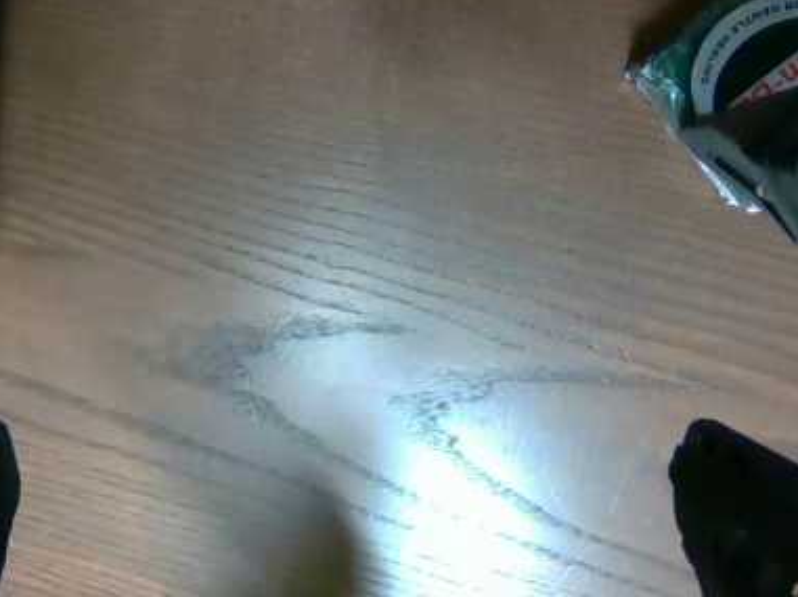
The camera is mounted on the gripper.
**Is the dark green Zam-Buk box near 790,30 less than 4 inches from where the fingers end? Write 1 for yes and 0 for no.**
0

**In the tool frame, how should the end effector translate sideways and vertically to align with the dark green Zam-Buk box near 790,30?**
right 5.7 inches, then up 1.3 inches

